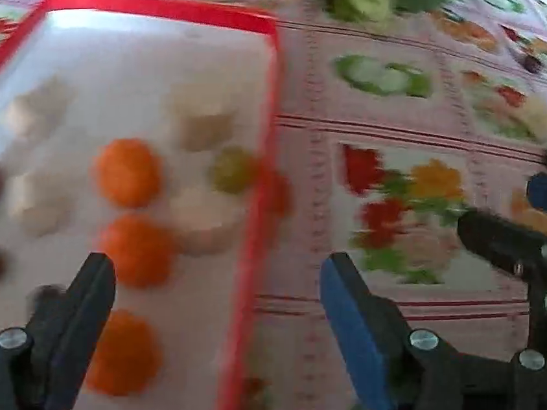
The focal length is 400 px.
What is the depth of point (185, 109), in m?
0.216
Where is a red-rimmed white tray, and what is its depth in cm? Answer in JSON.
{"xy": [122, 53], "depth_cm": 29.1}
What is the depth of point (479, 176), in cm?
22.8
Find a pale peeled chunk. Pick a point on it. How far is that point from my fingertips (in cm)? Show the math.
Where the fingertips would meet: at (215, 259), depth ≈ 13.1 cm
Pale peeled chunk: at (205, 217), depth ≈ 18.0 cm
Forward = object depth − fingertip depth = 18.0 − 13.1 = 4.9 cm
Right of the fingertips ≈ -0.5 cm
Down from the fingertips ≈ -0.7 cm
Distance = √(forward² + right² + down²) = √(4.9² + (-0.5)² + (-0.7)²) = 5.0 cm
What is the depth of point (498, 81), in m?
0.300
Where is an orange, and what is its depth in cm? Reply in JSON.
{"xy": [126, 360], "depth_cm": 13.0}
